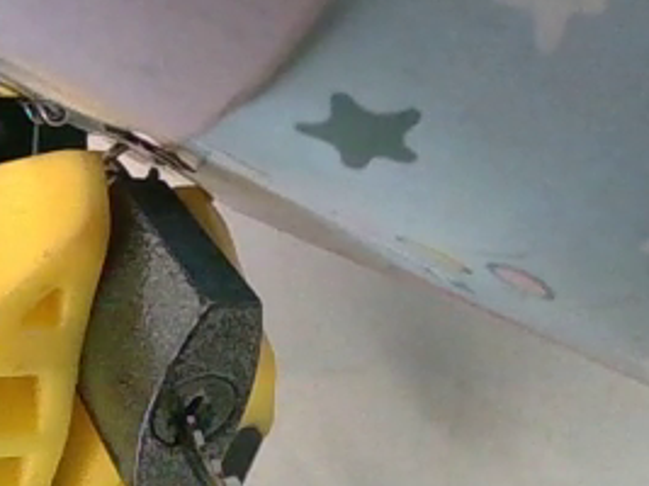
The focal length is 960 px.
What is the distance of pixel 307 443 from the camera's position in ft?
0.94

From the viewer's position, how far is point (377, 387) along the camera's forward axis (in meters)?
0.25

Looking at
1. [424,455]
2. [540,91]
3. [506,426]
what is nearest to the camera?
[540,91]

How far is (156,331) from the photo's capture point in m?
0.11

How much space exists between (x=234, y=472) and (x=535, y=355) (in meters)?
0.07

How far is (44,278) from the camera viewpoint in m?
0.12

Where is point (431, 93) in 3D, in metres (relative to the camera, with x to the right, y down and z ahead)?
(0.008, -0.011, 0.070)

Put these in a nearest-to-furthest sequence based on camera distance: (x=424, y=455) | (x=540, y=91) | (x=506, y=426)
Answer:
(x=540, y=91) → (x=506, y=426) → (x=424, y=455)

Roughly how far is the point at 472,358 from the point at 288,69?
150 mm

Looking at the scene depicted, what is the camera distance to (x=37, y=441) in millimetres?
127

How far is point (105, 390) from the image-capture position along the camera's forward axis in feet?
0.40

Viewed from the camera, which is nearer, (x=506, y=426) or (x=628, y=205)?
(x=628, y=205)

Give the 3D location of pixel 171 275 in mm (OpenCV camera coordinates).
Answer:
(-18, 4, 114)

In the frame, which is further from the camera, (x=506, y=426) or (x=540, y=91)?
(x=506, y=426)

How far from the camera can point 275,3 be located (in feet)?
0.21

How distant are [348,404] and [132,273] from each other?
0.15 meters

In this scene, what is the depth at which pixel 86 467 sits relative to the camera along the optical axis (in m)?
0.14

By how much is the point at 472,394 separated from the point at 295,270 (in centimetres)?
10.8

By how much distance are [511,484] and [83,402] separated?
0.10m

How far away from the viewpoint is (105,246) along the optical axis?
121 mm

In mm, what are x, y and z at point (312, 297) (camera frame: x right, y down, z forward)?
(-4, 16, 289)

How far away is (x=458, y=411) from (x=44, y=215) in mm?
120
